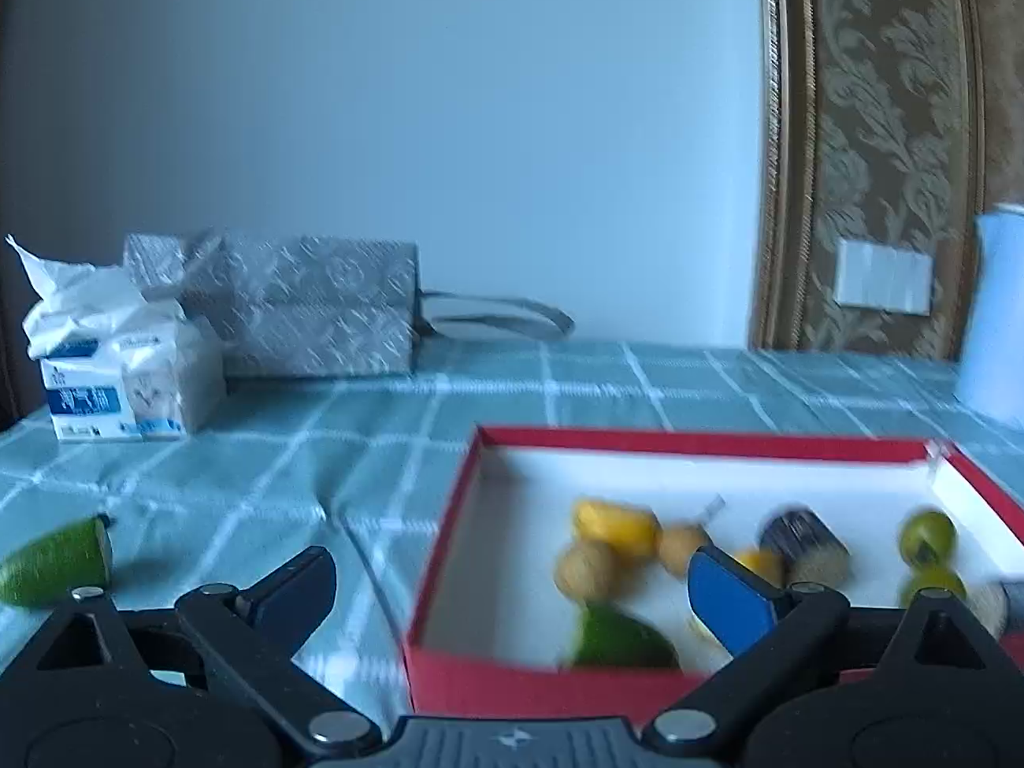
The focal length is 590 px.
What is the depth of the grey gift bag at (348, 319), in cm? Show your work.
Real span ≈ 11.7 cm
Edge pixels: (348, 240), (348, 375)
Span in pixels = 375 - 240 = 135 px
Distance = focal length × real span / span in pixels = 590 × 11.7 / 135 = 51.1 cm
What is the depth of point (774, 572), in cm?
22.0
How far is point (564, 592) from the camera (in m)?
0.24
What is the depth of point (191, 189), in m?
0.71
